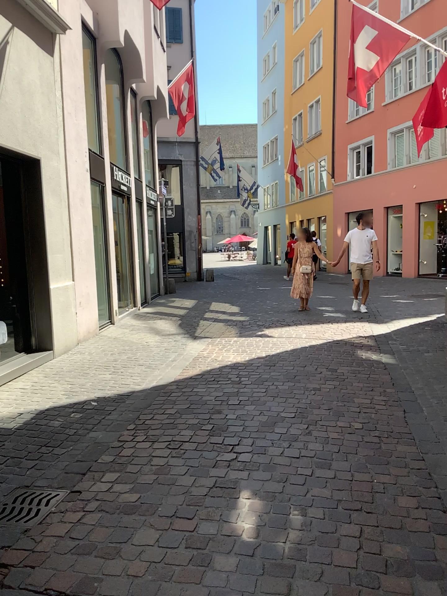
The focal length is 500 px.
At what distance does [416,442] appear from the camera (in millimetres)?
3338

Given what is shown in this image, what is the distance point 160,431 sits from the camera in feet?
11.9

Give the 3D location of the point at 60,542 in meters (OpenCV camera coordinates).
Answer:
(-0.76, 1.14, 2.31)

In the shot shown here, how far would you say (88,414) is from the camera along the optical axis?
4023 mm

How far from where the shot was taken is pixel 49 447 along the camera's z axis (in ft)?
11.2

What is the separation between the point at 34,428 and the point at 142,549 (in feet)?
6.08

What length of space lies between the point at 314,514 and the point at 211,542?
0.55 meters

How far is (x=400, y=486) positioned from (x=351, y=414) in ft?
3.63

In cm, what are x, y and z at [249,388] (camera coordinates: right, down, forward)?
(23, 85, 454)

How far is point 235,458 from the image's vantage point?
122 inches

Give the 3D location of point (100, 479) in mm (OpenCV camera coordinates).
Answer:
(-729, 1075, 2912)

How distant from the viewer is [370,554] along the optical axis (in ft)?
7.06

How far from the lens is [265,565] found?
2.08m

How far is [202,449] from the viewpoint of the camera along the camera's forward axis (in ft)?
10.7

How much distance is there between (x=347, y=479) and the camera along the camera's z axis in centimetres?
281
